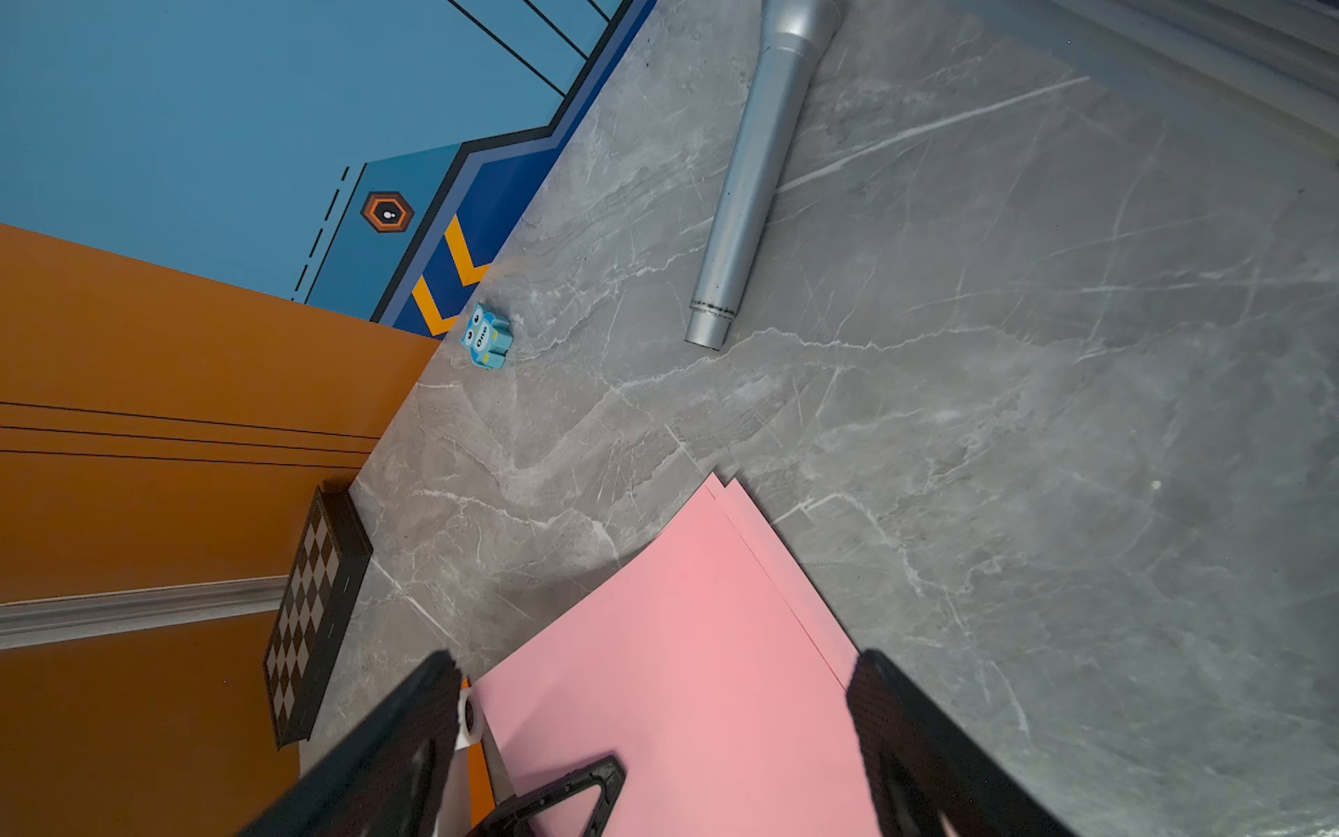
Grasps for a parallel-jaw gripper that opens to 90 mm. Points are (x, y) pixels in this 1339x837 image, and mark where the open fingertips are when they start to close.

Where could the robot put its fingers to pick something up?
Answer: [[477, 378], [504, 296]]

